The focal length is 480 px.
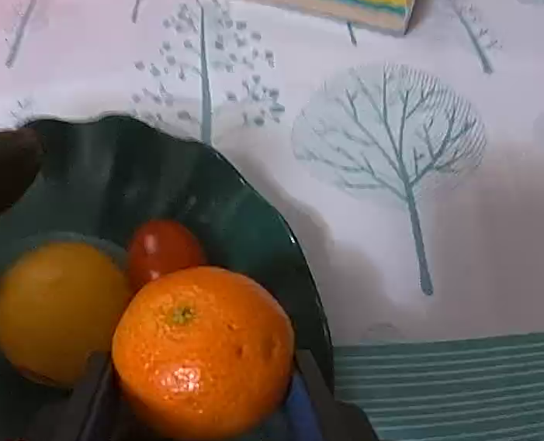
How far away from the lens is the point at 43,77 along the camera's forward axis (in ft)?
0.86

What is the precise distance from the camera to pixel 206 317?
10.4cm

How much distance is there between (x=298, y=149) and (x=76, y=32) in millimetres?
178

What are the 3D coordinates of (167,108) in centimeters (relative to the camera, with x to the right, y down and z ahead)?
(-5.4, -6.0, 24.1)

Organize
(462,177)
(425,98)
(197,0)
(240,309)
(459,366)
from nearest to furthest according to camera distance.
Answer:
(240,309) < (459,366) < (462,177) < (425,98) < (197,0)

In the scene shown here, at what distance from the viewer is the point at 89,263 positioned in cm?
14.9

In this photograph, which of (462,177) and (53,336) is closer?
(53,336)

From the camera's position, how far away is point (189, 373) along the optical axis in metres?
0.10

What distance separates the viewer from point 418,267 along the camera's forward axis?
19.4 centimetres

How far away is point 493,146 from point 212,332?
184mm

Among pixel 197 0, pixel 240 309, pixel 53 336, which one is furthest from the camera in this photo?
pixel 197 0

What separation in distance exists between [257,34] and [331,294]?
0.16 m

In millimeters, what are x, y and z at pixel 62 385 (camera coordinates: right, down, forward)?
(-71, 57, 145)

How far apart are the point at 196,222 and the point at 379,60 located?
0.460 ft

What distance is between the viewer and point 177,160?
0.646 feet

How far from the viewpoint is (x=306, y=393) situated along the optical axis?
0.326 feet

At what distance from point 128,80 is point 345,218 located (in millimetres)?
146

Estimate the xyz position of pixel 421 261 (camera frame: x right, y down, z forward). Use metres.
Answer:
(0.064, 0.017, 0.195)

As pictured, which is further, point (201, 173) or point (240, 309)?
point (201, 173)

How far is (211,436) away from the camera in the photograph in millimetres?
101

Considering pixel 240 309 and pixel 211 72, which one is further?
pixel 211 72

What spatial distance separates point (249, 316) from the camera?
0.11 meters

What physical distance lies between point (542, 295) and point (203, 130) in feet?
0.59
